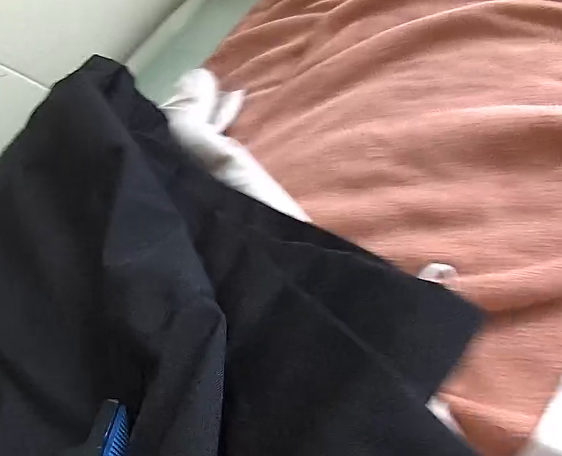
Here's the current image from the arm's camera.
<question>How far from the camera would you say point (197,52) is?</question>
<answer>About 41.6cm from the camera.</answer>
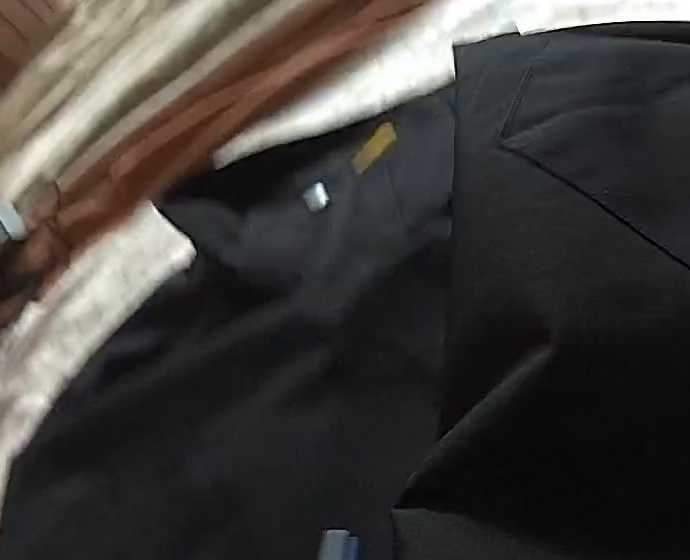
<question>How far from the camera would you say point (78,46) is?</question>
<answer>About 98.6cm from the camera.</answer>
